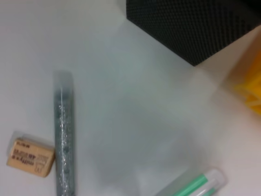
### Camera-to-green stick at (192,185) range? Use a full sentence.
The camera sees the green stick at (192,185) at a depth of 0.195 m.

### Camera-to-eraser at (30,157) range? Use a full sentence.
The camera sees the eraser at (30,157) at a depth of 0.192 m.

### Camera-to-grey stick at (64,134) range? Use a full sentence.
The camera sees the grey stick at (64,134) at a depth of 0.194 m.

### How long is the eraser at (30,157) at its longest point? Use a full sentence.
The estimate for the length of the eraser at (30,157) is 0.034 m.

